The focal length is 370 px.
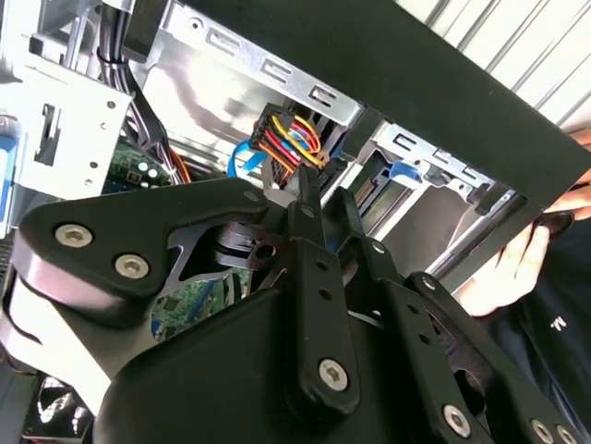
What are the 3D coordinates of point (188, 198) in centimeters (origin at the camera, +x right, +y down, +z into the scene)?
(-2.9, -0.6, 10.2)

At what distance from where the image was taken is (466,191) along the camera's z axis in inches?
8.22

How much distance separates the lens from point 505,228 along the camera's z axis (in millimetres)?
211

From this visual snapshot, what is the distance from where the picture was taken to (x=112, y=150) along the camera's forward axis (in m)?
0.16

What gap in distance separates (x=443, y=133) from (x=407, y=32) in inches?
1.95

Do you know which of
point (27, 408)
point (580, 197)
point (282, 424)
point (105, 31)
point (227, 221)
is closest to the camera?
point (282, 424)

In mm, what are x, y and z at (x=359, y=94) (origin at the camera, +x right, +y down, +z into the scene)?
(27, -51, 149)

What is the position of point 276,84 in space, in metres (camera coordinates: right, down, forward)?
(-0.007, -0.053, 0.144)

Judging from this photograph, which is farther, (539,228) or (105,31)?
(539,228)

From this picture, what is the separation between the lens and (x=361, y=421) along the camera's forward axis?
0.07 metres

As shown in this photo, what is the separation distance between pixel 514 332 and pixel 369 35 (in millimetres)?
642

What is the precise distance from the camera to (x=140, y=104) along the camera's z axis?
0.18 meters

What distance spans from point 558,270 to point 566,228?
0.529ft

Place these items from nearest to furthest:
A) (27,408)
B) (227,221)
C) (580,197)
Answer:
1. (227,221)
2. (27,408)
3. (580,197)

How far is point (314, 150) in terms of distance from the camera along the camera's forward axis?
0.759 ft

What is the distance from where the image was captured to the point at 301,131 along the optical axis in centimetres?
22.3

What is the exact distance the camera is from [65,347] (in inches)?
2.73

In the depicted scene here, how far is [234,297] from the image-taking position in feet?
1.19

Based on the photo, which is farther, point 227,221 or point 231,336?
point 227,221

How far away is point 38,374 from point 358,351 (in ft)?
1.28

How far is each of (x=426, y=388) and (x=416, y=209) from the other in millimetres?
231

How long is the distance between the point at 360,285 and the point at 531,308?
58.4 cm
